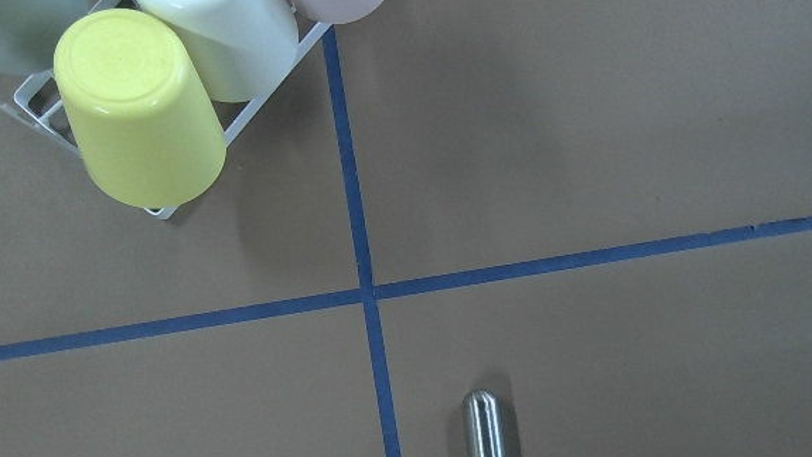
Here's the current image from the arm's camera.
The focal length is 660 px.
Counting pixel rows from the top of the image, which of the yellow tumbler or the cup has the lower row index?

the cup

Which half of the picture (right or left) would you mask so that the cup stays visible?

right

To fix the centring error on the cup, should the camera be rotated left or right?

left

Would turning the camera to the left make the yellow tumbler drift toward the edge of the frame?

no

